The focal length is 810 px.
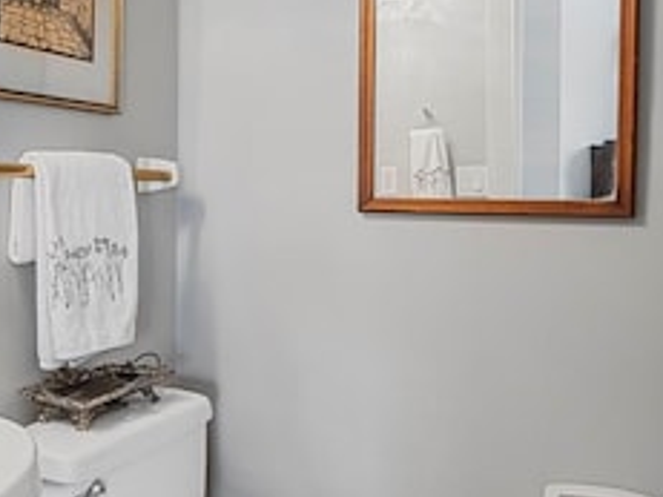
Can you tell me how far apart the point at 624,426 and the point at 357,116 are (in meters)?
0.81

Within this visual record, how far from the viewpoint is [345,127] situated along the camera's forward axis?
1.86m

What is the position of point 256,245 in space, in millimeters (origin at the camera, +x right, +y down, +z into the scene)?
(-192, -8, 1942)

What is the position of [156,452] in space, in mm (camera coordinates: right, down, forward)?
(-342, 388, 1523)

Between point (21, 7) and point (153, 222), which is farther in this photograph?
point (153, 222)

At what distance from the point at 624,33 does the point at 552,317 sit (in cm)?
56

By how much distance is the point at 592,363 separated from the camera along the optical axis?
1.71 metres

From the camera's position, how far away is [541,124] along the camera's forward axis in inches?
66.9

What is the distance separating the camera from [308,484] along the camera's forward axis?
1.92 m

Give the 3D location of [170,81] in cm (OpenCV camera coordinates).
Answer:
(-41, -41, 196)

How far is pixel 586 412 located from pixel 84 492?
0.98 metres

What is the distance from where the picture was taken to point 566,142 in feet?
5.54

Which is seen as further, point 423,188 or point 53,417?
point 423,188

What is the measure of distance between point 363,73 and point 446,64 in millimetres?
176

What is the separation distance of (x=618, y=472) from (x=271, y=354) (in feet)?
2.45

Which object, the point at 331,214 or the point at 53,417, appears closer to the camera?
the point at 53,417

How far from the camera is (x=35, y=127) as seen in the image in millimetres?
1509

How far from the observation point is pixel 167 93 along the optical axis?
1.95 metres

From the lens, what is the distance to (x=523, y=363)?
68.8 inches

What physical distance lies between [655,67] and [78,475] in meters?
1.28

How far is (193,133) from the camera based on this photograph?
1.99 meters
